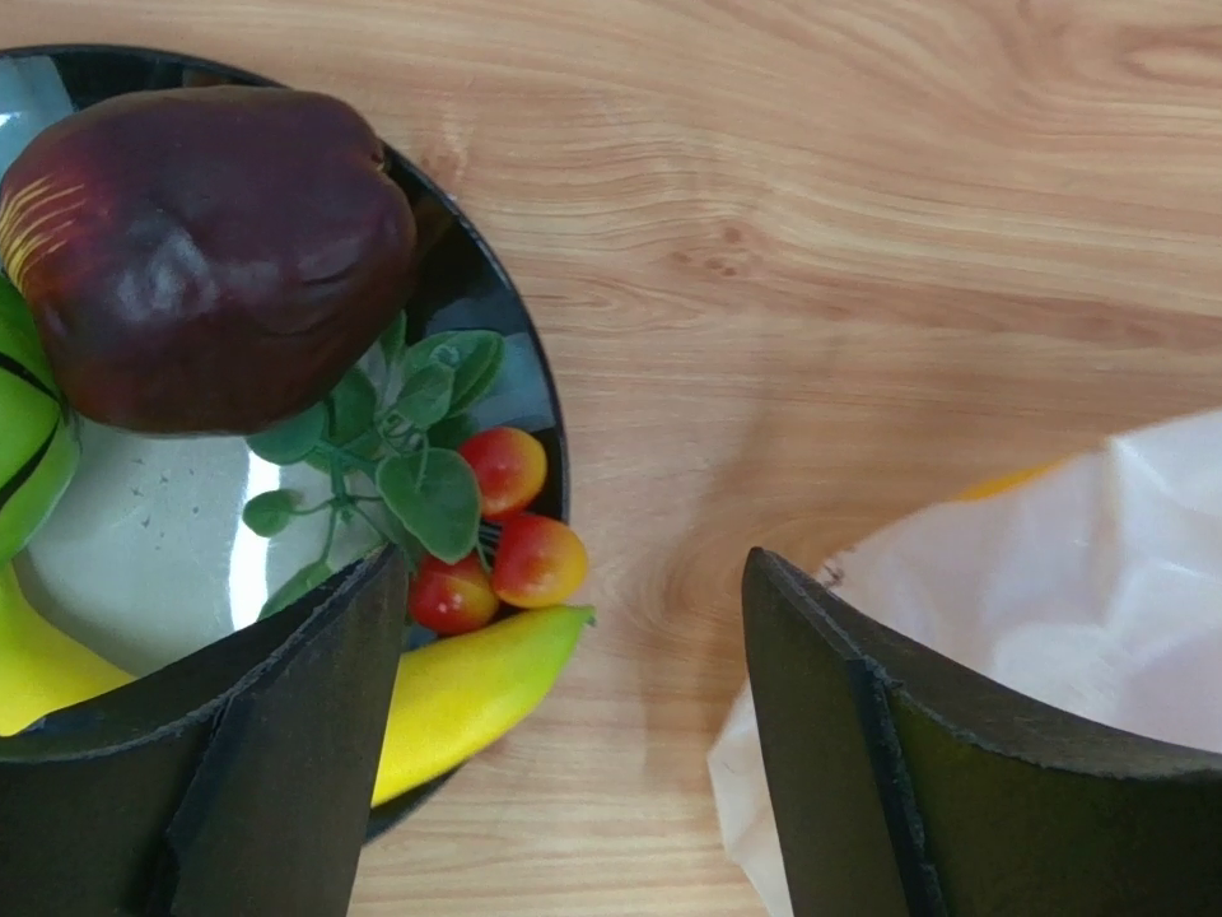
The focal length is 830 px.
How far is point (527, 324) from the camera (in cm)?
22.4
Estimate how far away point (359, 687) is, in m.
0.117
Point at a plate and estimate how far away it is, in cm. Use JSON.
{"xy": [150, 575], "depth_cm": 22.8}
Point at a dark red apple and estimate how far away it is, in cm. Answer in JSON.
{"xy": [206, 218], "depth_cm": 15.3}
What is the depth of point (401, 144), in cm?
24.0
